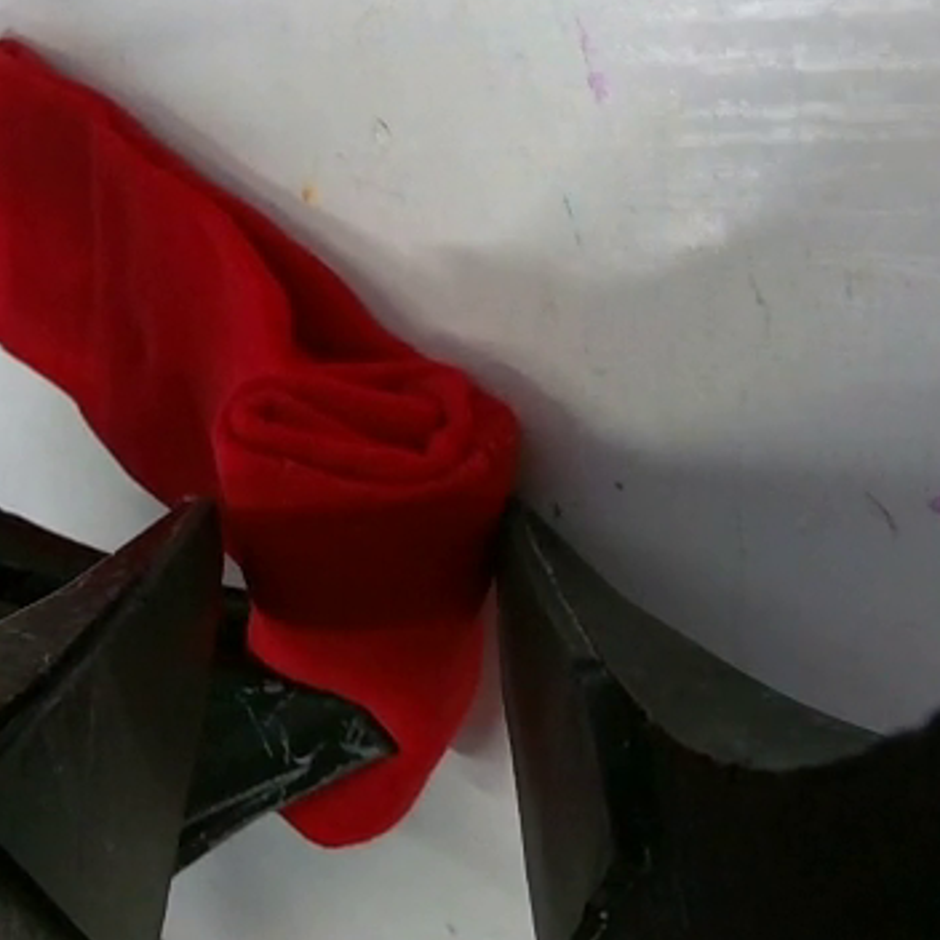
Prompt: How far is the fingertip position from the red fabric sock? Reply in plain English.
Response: Around 1.6 inches to the red fabric sock.

